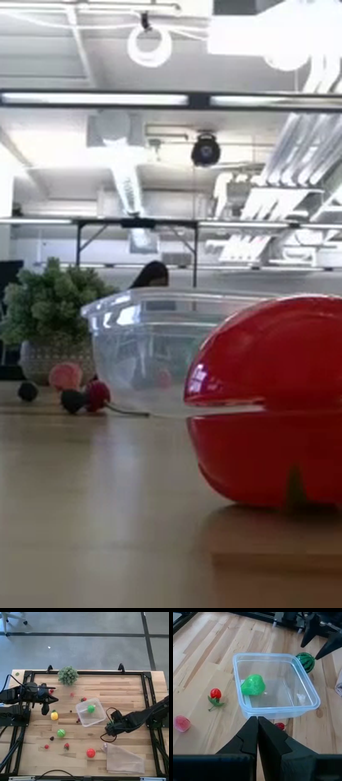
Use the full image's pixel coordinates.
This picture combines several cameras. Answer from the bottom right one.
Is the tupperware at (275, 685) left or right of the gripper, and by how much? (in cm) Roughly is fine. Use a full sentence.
The left/right displacement of the tupperware at (275, 685) relative to the tool tip is 7 centimeters to the right.
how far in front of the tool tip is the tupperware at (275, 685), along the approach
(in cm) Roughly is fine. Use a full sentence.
The approach depth from the fingertips to the tupperware at (275, 685) is about 30 centimeters.
